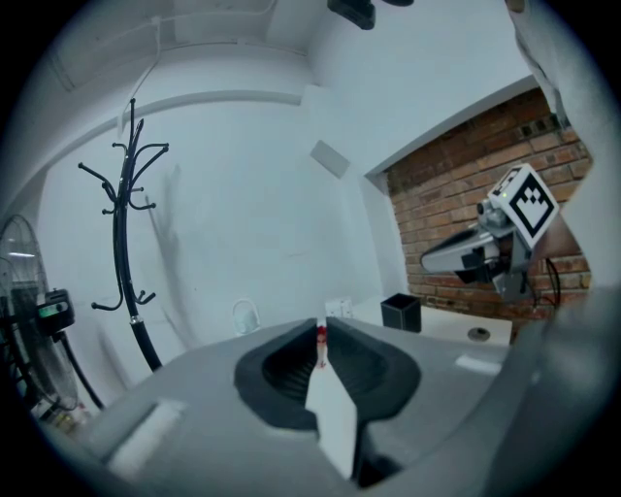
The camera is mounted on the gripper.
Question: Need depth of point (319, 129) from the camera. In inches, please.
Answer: Roughly 25.2 inches.

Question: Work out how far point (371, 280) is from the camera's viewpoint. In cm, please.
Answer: Maybe 74.6 centimeters.

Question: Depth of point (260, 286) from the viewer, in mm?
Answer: Maybe 603 millimeters.

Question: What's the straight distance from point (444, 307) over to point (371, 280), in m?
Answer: Estimated: 0.407 meters.

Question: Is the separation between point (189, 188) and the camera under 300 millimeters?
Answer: No

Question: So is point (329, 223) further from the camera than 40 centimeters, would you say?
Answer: Yes

